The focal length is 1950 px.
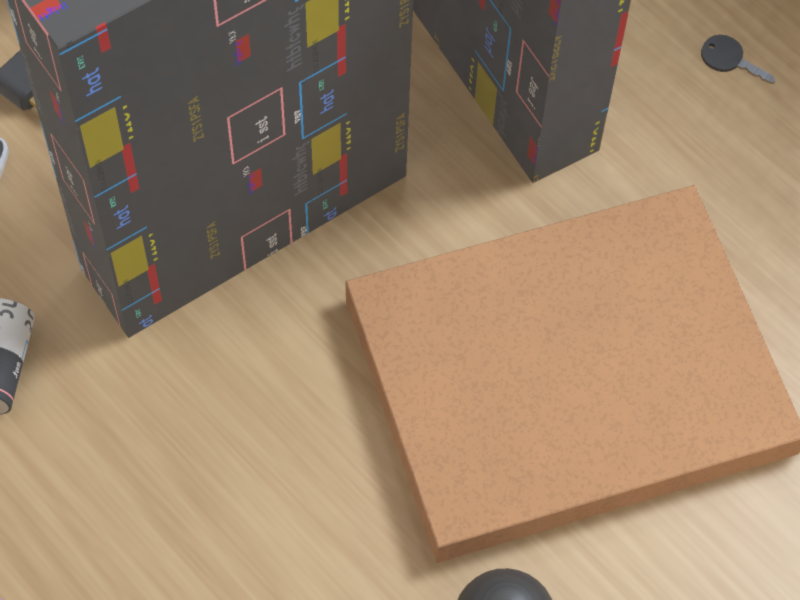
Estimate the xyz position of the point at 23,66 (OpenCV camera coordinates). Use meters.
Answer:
(-0.238, -0.148, 1.233)

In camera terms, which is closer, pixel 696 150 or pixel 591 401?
pixel 591 401

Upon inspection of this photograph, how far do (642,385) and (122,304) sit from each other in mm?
307

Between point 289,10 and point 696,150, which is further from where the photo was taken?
point 696,150

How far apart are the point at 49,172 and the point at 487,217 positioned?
0.907 ft

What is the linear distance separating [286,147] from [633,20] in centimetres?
30.0

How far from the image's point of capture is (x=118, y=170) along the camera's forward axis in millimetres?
1014

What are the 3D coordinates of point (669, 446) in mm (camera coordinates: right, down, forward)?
(155, 84, 1119)

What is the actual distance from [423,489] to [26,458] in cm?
23.4

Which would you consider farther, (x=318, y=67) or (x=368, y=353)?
(x=368, y=353)

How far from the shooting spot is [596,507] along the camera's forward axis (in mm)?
1115

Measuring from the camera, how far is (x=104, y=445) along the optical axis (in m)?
1.14

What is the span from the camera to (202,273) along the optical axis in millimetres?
1164

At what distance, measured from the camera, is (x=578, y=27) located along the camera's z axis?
1087mm

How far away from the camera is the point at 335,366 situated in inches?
45.98

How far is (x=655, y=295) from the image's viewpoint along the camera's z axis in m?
1.16

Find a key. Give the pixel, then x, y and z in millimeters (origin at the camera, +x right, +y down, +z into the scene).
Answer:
(729,57), at (215, -158, 1269)

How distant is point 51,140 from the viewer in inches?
41.03
